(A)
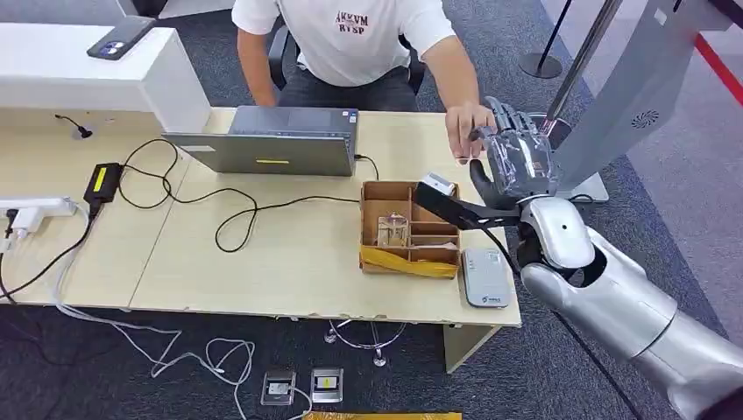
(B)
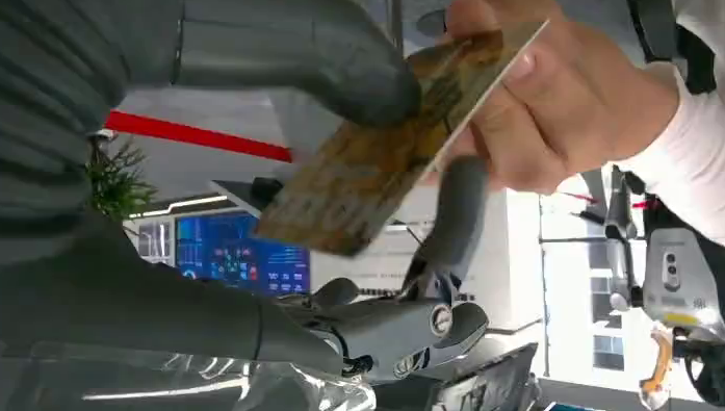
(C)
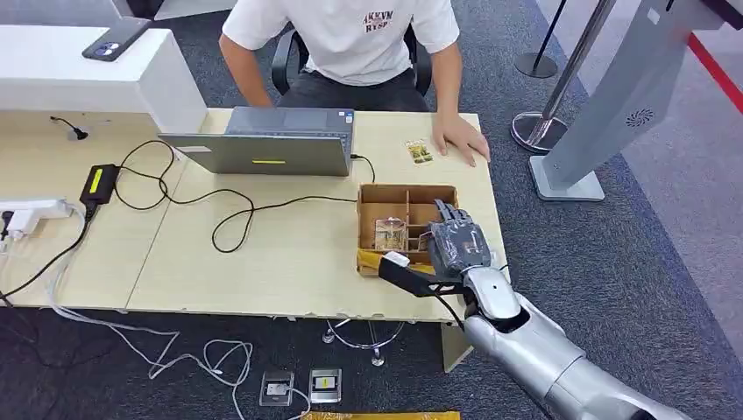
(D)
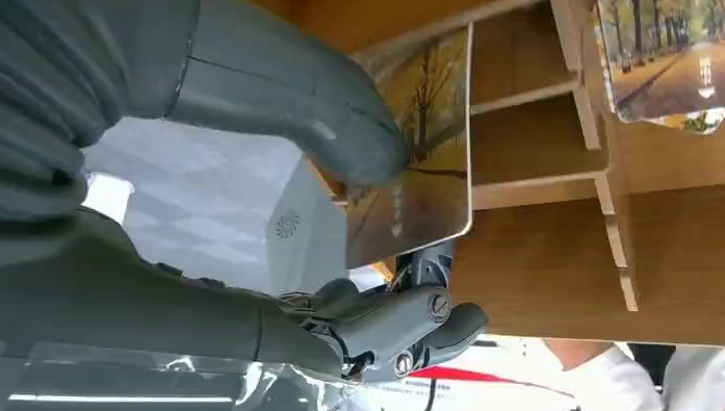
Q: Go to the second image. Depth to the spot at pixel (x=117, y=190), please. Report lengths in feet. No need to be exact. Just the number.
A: 9
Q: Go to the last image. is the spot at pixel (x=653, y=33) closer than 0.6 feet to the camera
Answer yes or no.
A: Yes
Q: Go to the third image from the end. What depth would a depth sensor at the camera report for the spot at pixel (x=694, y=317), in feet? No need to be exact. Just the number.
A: 5
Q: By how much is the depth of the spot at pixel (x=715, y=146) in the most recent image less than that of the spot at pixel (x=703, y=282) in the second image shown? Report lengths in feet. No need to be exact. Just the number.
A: 4
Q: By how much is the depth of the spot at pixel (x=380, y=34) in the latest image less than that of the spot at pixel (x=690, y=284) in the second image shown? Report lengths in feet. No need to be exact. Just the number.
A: 4
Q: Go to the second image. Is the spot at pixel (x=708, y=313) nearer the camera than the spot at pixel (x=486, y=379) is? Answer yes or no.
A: Yes
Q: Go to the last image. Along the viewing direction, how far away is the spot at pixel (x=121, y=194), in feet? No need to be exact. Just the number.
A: 10
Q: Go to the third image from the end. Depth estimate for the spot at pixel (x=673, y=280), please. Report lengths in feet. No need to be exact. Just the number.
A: 5
